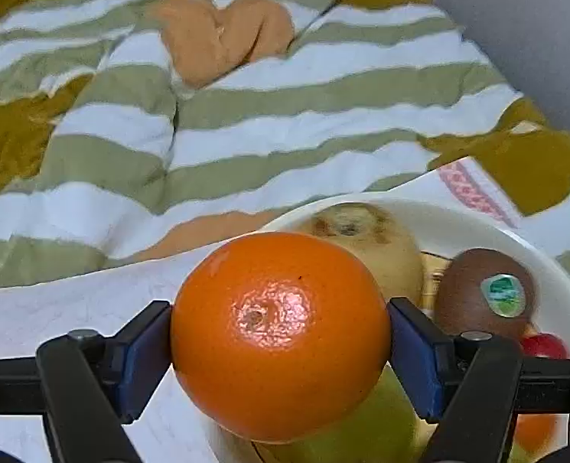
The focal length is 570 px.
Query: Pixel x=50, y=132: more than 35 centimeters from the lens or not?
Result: Yes
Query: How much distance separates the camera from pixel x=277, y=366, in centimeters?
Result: 12.6 centimeters, roughly.
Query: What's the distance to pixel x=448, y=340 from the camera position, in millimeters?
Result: 115 millimeters.
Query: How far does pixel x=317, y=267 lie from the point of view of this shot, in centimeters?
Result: Pixel x=317, y=267 sits about 13.7 centimeters away.
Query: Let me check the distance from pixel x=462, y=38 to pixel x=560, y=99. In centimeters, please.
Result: Somewhere around 21.2 centimeters.
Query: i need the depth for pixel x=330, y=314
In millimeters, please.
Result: About 130 millimeters.
